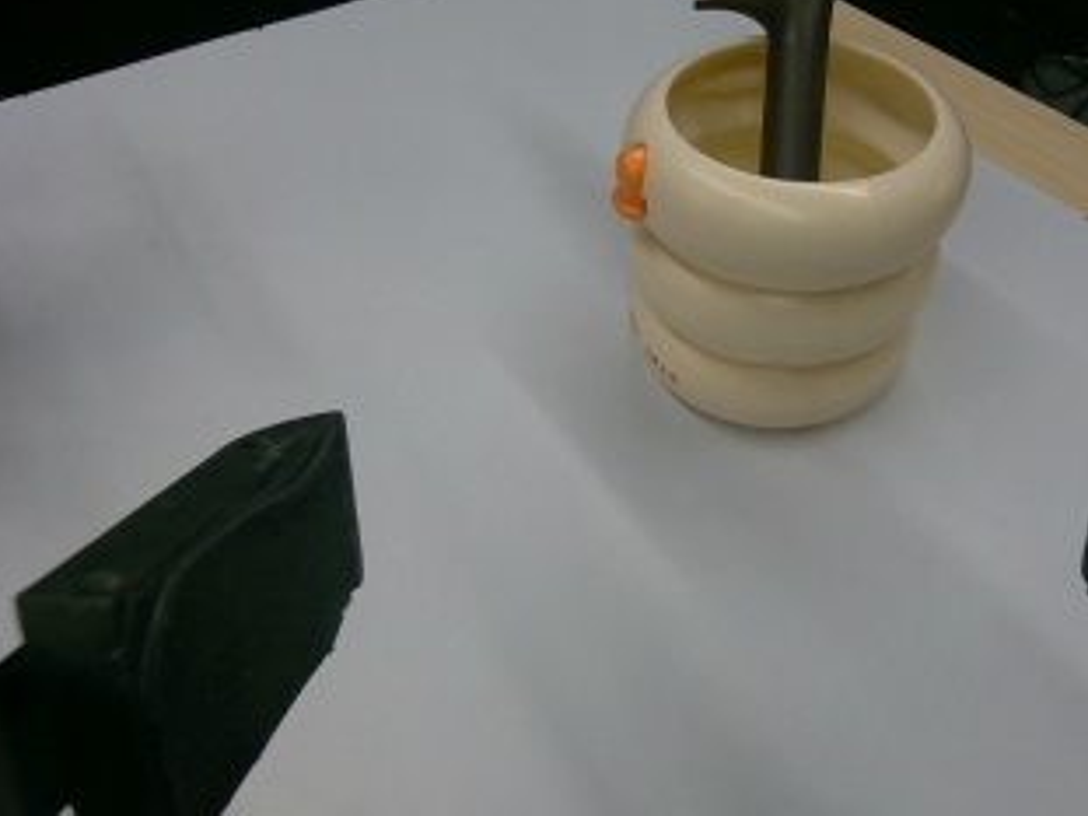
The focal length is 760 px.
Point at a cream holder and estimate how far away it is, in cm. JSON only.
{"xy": [785, 267], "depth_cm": 20.3}
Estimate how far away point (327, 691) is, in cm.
21.3
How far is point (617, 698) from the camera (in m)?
0.211
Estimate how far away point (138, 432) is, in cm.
27.1
